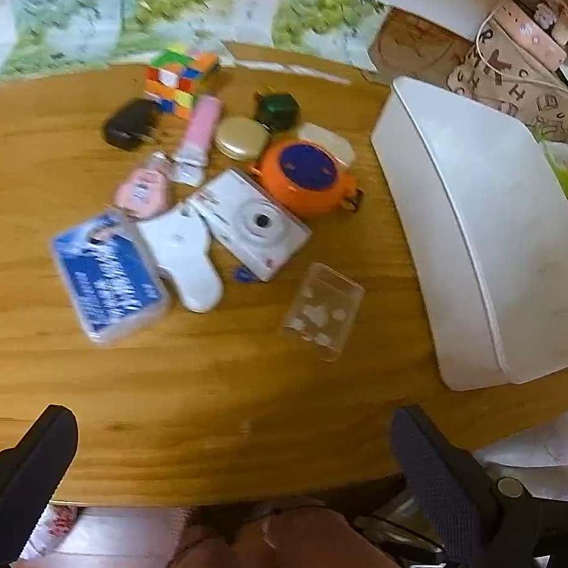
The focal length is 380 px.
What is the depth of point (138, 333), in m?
0.26
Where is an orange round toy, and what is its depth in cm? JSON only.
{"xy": [309, 183], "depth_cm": 29.4}
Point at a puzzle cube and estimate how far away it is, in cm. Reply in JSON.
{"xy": [180, 72], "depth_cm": 29.9}
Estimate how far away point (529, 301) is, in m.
0.34
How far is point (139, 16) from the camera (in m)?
0.39
